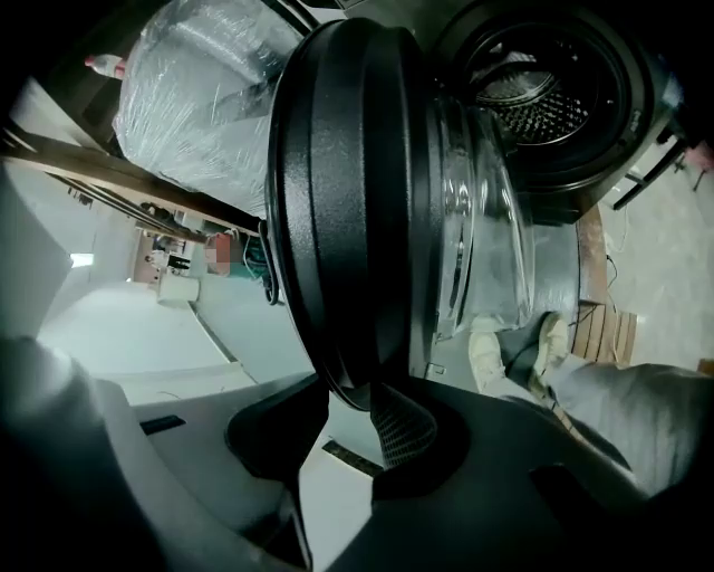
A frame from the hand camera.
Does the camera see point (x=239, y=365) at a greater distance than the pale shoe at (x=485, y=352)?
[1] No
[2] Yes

2

